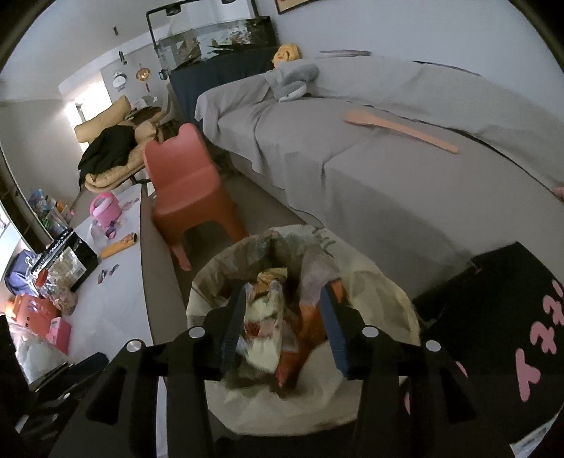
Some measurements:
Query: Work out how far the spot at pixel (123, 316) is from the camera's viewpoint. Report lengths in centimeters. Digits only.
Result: 35.6
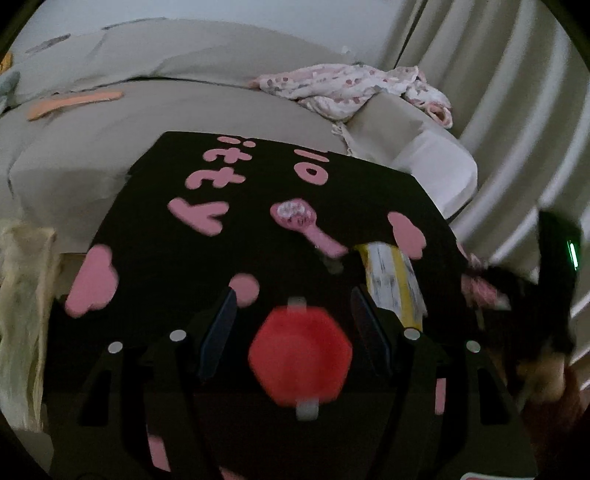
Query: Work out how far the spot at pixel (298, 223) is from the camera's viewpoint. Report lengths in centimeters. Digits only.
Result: 24.5
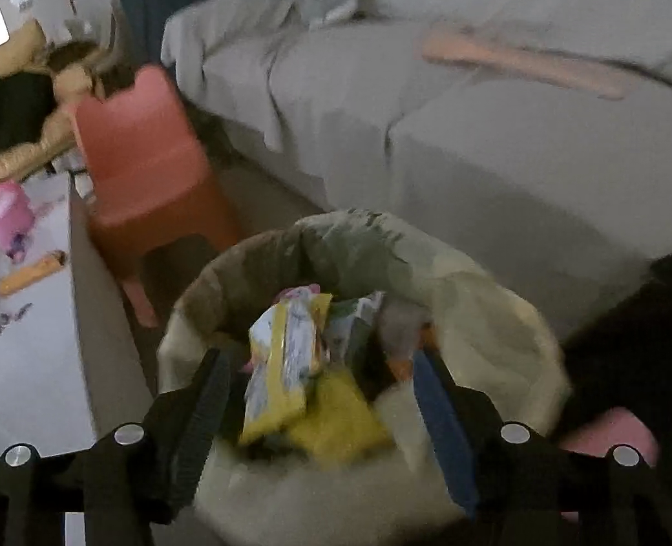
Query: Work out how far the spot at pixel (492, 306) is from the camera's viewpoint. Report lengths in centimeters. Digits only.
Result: 24.4
